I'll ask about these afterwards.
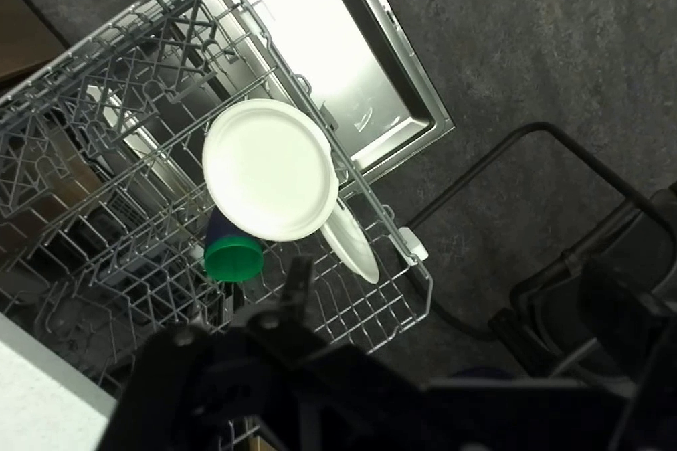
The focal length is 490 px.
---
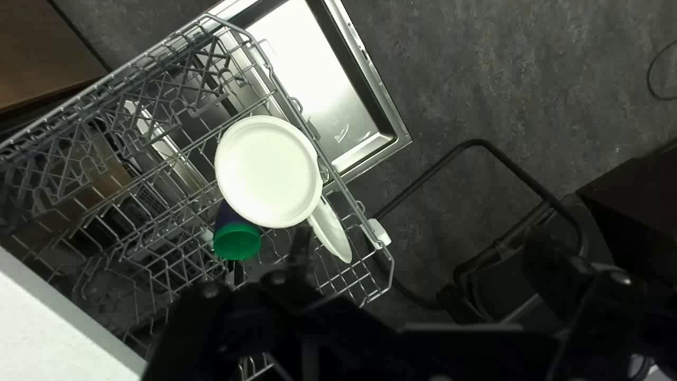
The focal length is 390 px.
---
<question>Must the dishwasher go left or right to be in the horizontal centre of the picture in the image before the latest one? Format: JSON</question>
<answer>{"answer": "right"}</answer>
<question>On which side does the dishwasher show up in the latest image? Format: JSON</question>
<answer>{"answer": "left"}</answer>
